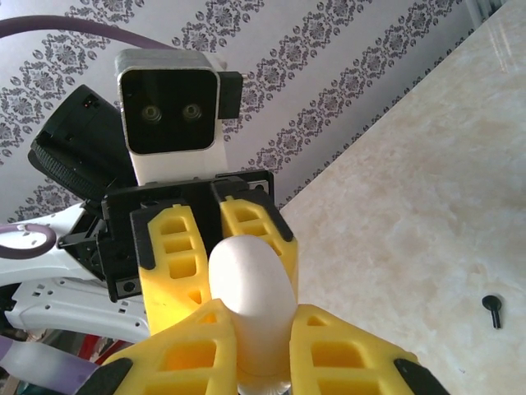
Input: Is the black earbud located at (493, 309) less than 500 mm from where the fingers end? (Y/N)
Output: Y
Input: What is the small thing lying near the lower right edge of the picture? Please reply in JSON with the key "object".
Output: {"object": "small black item with a rounded head and a short stem, like an earbud"}
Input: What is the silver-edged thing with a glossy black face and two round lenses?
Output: It looks like a camera module mounted on a robot arm.
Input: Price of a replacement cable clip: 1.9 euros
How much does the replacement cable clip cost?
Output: The replacement cable clip costs 1.9 euros.
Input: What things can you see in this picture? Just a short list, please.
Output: Yellow gripper fingers, a white rounded object, a robot arm with a camera, a small black object, a marbled tabletop, patterned wallpaper
